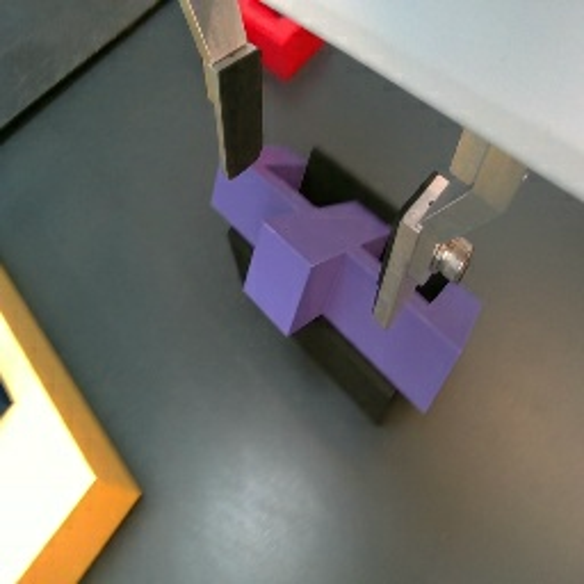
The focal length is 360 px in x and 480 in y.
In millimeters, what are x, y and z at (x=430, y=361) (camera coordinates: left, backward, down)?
(-67, -165, 23)

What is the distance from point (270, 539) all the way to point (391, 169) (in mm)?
223

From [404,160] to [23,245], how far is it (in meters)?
0.32

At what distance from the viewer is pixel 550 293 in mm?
240

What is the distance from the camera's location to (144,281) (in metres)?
0.27

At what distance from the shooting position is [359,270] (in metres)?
0.18

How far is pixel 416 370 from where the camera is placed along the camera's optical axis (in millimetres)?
170

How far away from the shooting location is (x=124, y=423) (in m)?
0.23

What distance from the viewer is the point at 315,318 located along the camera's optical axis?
0.20m

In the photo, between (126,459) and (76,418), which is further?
(126,459)

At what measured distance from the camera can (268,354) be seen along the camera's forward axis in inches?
9.57

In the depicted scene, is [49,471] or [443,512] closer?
[49,471]

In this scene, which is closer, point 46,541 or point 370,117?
point 46,541

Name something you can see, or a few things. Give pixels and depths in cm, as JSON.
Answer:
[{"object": "fixture", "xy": [377, 384], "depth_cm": 18.0}]

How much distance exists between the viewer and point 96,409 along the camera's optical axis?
0.785 ft

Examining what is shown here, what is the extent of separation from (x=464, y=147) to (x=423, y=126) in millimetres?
238

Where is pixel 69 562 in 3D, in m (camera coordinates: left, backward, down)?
(0.112, -0.183, 0.104)

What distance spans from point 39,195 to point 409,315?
32.6cm
